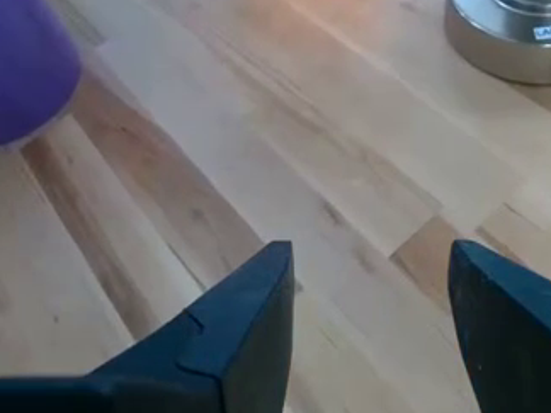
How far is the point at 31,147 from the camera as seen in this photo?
415mm

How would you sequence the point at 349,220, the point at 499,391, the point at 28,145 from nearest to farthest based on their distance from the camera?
the point at 499,391 < the point at 349,220 < the point at 28,145

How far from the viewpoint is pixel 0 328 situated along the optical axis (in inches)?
13.57

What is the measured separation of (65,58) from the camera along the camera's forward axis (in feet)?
1.380

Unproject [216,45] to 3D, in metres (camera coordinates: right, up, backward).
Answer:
(-0.044, 0.124, -0.420)

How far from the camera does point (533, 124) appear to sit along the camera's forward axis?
314 millimetres

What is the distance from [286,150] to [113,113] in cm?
14.2

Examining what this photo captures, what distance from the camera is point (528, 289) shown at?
80 mm

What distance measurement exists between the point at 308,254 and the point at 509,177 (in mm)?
122

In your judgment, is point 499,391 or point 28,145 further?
point 28,145

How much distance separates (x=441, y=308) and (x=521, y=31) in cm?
16.9

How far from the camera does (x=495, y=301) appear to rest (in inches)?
3.19

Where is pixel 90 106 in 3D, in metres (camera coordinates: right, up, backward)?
(-0.136, 0.075, -0.420)

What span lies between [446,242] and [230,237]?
0.411 ft

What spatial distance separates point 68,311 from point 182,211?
0.284 feet

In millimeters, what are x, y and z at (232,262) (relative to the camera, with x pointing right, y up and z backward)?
(-24, -32, -325)

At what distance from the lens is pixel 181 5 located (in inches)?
17.87

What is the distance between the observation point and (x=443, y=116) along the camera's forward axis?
0.334 metres

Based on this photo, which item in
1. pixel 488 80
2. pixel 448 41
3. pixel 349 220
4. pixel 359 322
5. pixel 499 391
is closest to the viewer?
pixel 499 391

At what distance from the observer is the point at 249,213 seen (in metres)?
0.338

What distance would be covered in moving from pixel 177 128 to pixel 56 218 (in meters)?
0.098

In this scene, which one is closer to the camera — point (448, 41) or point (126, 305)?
point (126, 305)

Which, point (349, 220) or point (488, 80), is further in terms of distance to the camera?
point (488, 80)
